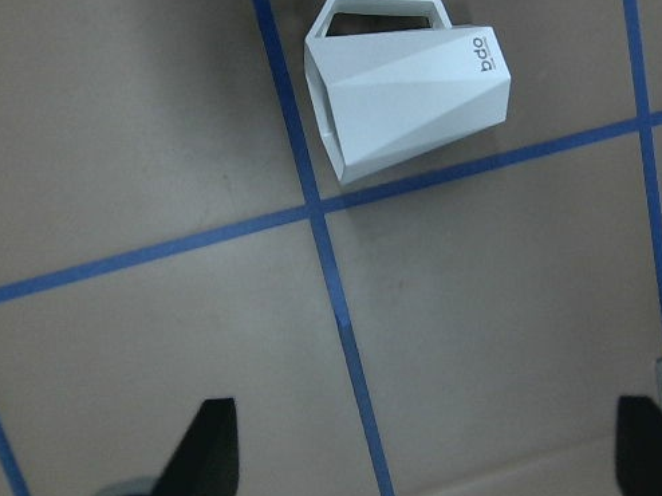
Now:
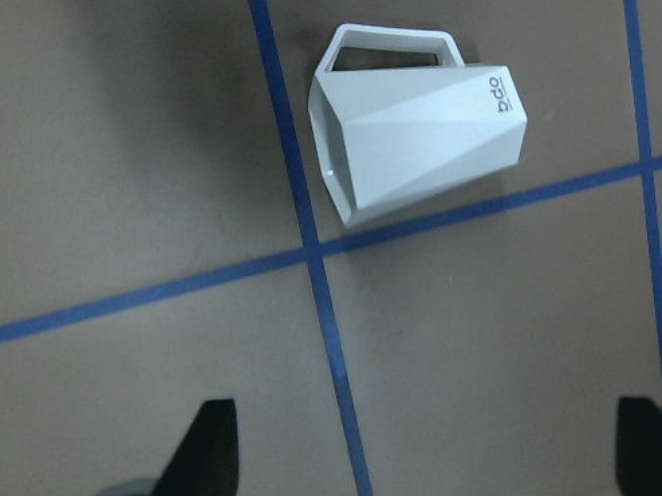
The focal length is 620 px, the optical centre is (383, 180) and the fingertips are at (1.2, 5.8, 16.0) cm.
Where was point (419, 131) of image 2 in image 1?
[403, 91]
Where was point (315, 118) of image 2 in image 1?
[311, 82]
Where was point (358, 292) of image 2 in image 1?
[359, 247]
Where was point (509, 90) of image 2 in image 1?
[493, 49]
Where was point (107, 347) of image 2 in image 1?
[128, 297]
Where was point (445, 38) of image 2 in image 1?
[434, 1]
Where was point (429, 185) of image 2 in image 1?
[417, 143]
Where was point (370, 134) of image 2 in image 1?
[355, 95]
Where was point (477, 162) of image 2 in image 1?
[464, 120]
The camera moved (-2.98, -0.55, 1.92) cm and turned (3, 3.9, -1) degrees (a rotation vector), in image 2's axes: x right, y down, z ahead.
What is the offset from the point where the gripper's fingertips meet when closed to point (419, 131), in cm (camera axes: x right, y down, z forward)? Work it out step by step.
Same point in image 1: (403, 91)
Lens distortion: small
With the camera's turn undone = (403, 91) rotated by (-3, -3.9, 1) degrees = (362, 124)
Disparity in x = 362 - 419 = -57 px
Pixels from centre = 362 - 383 = -21 px
Depth = (focal length * move right - pixels from centre * move ahead) / disparity = (620 * (-2.98) - (-21) * 1.92) / (-57) = (-1847.6 - (-40.32)) / (-57) = -1807.28 / (-57) = 31.7 cm
Right of the camera = (x - centre x) * depth / focal length = (419 - 383) * 31.7 / 620 = 1.8 cm
Down from the camera = (y - centre y) * depth / focal length = (131 - 180) * 31.7 / 620 = -2.5 cm
From the fingertips = (right, down, depth) - fingertips = (1.8, -2.5, 31.7) - (1.2, 5.8, 16.0) = (0.6, -8.3, 15.7) cm
Between the fingers? no
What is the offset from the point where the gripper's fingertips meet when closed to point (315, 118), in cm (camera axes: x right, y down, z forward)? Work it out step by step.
Same point in image 1: (311, 82)
Lens distortion: small
With the camera's turn undone = (311, 82) rotated by (-3, -3.9, 1) degrees = (270, 113)
Disparity in x = 270 - 315 = -45 px
Pixels from centre = 270 - 383 = -113 px
Depth = (focal length * move right - pixels from centre * move ahead) / disparity = (620 * (-2.98) - (-113) * 1.92) / (-45) = (-1847.6 - (-216.96)) / (-45) = -1630.64 / (-45) = 36.2 cm
Right of the camera = (x - centre x) * depth / focal length = (315 - 383) * 36.2 / 620 = -4.0 cm
Down from the camera = (y - centre y) * depth / focal length = (118 - 180) * 36.2 / 620 = -3.6 cm
From the fingertips = (right, down, depth) - fingertips = (-4.0, -3.6, 36.2) - (1.2, 5.8, 16.0) = (-5.2, -9.4, 20.2) cm
Between the fingers? no
